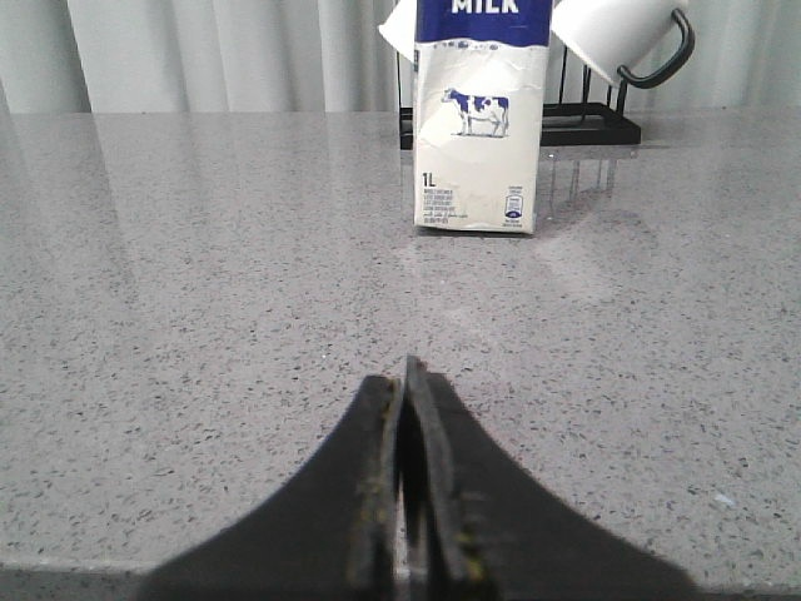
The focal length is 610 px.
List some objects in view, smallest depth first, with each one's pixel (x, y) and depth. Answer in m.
1. milk carton: [481, 65], 0.340 m
2. black dish rack: [586, 122], 0.642 m

